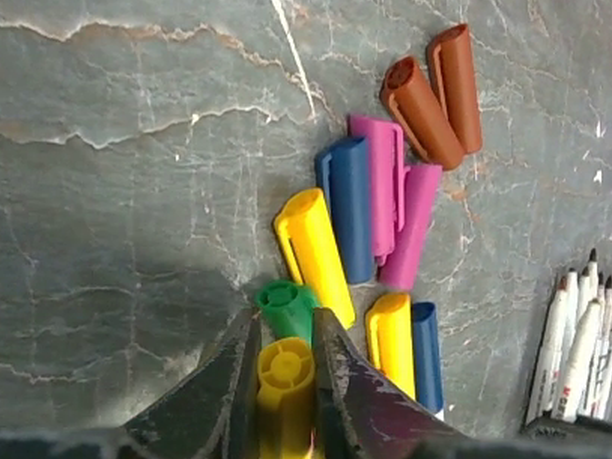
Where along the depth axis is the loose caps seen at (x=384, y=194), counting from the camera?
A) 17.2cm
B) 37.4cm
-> A) 17.2cm
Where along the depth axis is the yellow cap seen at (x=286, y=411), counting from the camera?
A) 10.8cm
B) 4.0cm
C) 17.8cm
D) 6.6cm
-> A) 10.8cm
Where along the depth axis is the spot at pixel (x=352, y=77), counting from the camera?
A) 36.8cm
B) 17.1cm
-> B) 17.1cm
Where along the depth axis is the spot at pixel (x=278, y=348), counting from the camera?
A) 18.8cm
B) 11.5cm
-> B) 11.5cm
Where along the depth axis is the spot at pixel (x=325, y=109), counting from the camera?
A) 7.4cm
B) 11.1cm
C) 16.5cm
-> C) 16.5cm
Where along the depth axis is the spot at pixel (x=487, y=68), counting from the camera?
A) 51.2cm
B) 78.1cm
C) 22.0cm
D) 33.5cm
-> C) 22.0cm
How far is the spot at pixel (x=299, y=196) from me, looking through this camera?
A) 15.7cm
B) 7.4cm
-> A) 15.7cm
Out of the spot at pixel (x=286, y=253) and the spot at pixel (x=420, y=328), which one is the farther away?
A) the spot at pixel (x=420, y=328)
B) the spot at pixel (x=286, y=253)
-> A) the spot at pixel (x=420, y=328)
